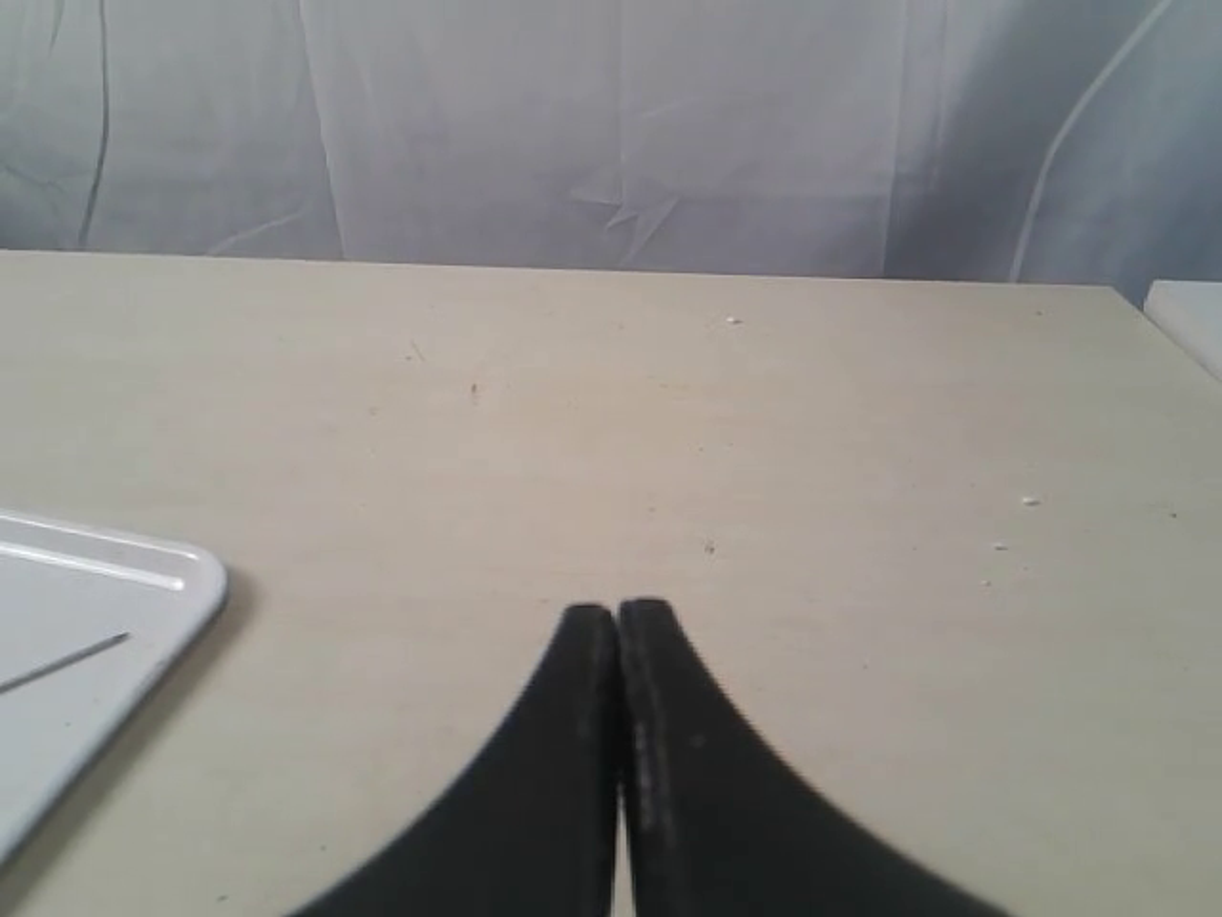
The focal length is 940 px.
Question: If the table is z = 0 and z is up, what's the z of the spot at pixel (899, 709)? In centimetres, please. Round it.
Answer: 0 cm

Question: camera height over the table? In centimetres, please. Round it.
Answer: 27 cm

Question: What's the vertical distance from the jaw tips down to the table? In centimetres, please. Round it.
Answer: 18 cm

